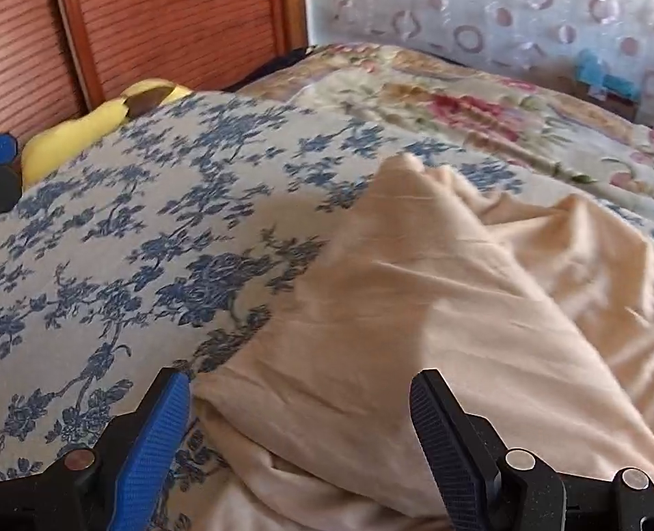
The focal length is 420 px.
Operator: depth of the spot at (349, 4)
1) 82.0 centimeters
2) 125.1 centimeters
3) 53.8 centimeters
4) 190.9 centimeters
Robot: 4) 190.9 centimeters
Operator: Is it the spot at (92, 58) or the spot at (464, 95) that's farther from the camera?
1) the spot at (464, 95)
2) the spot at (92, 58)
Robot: 1) the spot at (464, 95)
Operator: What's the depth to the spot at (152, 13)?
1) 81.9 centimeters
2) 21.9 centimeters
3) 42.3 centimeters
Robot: 1) 81.9 centimeters
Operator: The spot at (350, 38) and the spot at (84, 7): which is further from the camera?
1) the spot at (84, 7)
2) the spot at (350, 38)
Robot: 2) the spot at (350, 38)
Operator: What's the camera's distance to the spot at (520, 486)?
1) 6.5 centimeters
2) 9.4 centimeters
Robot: 1) 6.5 centimeters
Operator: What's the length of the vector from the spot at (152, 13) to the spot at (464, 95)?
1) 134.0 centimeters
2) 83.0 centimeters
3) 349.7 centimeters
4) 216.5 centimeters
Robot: 2) 83.0 centimeters
